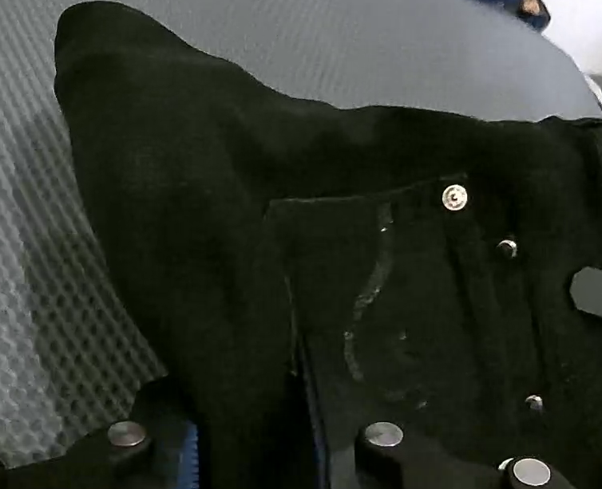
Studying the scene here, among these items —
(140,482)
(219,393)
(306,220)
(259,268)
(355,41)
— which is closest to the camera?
(140,482)

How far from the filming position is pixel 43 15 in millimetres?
200

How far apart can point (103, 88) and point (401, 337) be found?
12.5 centimetres

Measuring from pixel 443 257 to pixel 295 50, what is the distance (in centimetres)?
17.6

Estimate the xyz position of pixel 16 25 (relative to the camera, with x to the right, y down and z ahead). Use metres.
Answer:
(-0.135, -0.104, 0.190)

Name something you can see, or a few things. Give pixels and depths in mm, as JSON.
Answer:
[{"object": "black denim pants", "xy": [330, 230], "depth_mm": 163}]

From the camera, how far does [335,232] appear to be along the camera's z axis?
0.164m

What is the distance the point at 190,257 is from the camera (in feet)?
0.426

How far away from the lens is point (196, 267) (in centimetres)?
13.0

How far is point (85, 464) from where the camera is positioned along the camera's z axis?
0.242ft

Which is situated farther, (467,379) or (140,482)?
(467,379)

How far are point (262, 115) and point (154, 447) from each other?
0.111m

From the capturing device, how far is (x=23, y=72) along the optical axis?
185mm

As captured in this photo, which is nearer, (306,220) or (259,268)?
(259,268)

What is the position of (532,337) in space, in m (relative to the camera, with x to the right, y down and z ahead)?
(0.088, 0.036, 0.170)

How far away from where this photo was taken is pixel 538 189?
17.4cm

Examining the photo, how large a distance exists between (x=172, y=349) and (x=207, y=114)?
0.242 feet

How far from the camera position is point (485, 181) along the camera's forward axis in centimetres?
17.6
